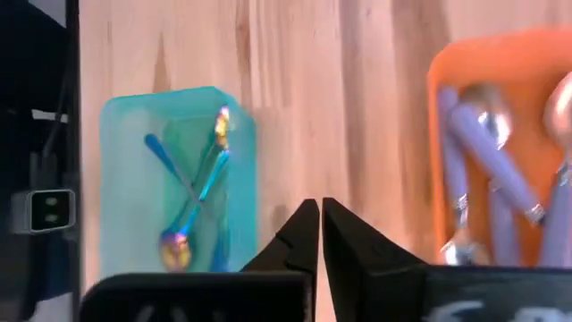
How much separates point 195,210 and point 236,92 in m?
0.125

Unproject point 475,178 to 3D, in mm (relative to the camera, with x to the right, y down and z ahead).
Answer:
(140, 13, 220)

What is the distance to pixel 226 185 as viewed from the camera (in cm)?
28.3

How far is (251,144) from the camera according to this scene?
10.38 inches

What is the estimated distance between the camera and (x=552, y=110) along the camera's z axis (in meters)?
0.201

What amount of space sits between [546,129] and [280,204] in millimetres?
213

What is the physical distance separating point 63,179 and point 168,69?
0.570 feet

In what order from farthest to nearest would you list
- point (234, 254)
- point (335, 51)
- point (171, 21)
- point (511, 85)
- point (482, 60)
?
point (171, 21)
point (234, 254)
point (335, 51)
point (511, 85)
point (482, 60)

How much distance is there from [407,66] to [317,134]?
0.092m

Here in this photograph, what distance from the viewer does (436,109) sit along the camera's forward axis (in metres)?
0.222

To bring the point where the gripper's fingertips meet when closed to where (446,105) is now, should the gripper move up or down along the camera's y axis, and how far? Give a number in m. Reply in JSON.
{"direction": "up", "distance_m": 0.059}

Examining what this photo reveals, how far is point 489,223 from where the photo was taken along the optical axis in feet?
0.712

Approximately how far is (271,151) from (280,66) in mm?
80

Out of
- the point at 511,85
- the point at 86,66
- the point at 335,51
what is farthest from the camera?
the point at 86,66

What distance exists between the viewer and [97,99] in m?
0.335

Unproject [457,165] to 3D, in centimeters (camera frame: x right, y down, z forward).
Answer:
(12.3, 0.4, 21.4)

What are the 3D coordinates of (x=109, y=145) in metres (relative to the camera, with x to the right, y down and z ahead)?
(-0.172, -0.015, 0.272)

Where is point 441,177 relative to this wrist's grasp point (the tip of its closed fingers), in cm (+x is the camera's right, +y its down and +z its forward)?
(10.6, -0.6, 11.5)

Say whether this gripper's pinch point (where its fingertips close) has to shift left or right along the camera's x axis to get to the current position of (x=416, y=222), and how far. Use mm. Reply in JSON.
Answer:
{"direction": "right", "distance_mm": 90}

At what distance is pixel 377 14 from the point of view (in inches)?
9.68

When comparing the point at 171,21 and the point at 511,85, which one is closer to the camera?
the point at 511,85

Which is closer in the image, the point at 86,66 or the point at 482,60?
the point at 482,60

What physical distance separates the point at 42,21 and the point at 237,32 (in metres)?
0.267

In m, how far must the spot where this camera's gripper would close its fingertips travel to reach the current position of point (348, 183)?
0.146

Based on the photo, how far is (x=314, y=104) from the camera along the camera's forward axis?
0.261 metres

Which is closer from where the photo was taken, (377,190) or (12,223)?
(377,190)

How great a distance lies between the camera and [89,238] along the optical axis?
1.091ft
